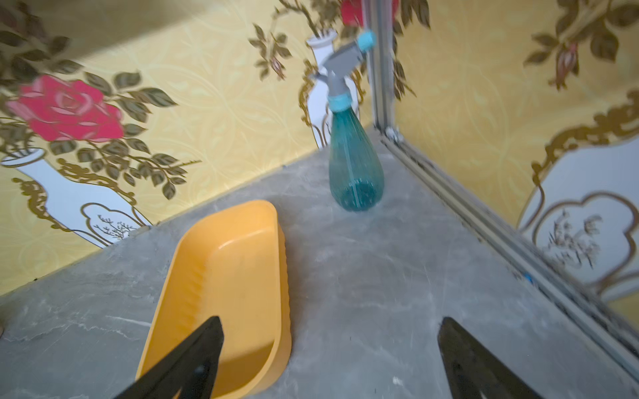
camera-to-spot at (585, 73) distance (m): 0.21
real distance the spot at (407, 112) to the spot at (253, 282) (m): 0.43
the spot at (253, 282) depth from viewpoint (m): 0.34
